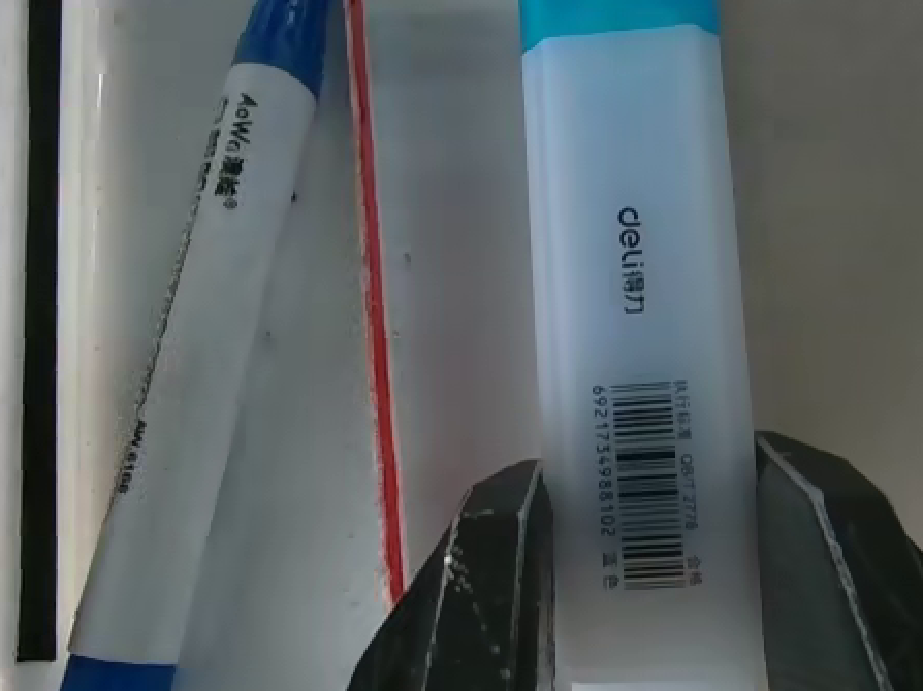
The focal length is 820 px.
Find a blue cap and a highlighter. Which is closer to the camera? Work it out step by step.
Blue cap: at (290, 21), depth ≈ 12.5 cm
Highlighter: at (634, 335), depth ≈ 9.3 cm
Comparison: 9.3 < 12.5
Closer: highlighter
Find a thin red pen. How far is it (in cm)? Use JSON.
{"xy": [374, 335], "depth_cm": 12.0}
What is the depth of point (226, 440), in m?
0.119
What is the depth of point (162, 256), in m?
0.125
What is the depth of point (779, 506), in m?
0.086
